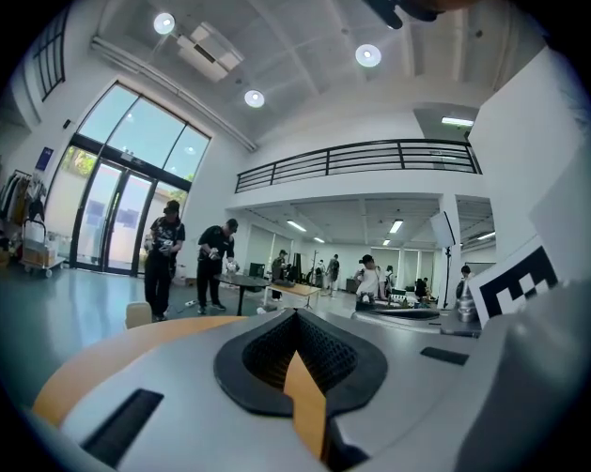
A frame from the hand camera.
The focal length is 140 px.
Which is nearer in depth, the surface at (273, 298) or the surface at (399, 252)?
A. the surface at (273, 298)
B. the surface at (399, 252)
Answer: A
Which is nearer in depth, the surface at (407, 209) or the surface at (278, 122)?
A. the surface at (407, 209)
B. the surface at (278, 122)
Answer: A
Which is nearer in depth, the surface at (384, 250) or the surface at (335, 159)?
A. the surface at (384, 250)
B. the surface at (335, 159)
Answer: B
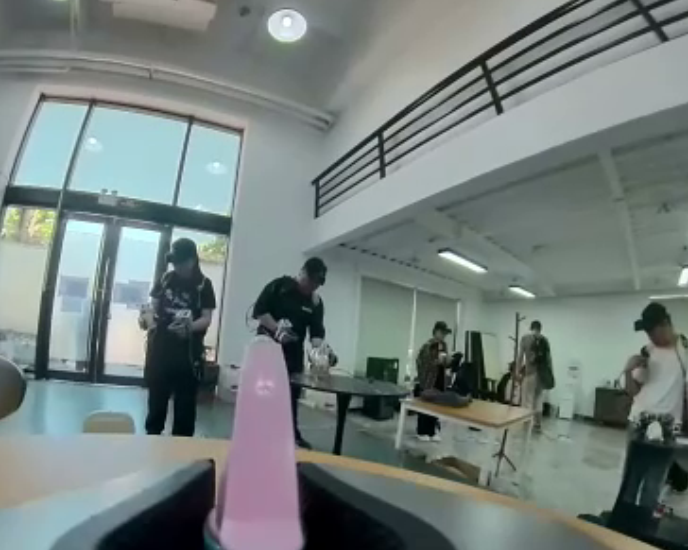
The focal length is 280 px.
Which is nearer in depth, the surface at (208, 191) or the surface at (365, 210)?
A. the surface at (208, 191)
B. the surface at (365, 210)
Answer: B
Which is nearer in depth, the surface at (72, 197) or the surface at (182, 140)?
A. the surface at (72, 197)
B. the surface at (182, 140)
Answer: A
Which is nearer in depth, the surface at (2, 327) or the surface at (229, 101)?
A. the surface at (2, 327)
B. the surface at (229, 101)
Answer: A
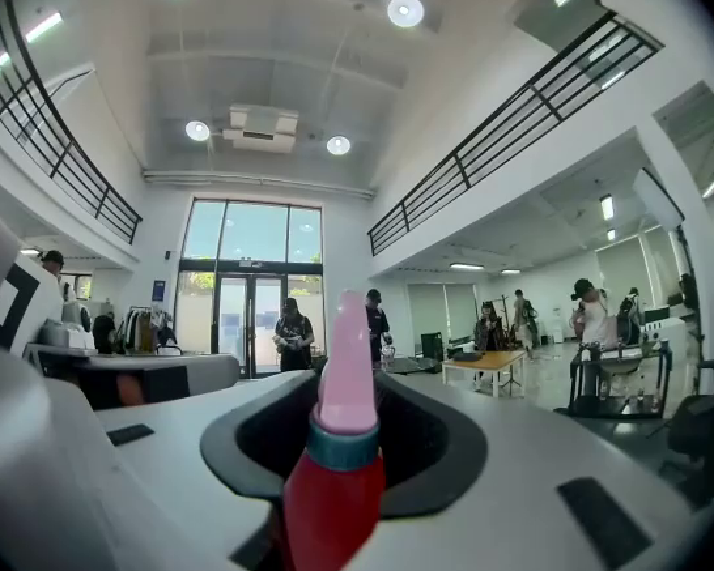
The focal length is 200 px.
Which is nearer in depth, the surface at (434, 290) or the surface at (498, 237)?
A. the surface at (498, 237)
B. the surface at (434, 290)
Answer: A
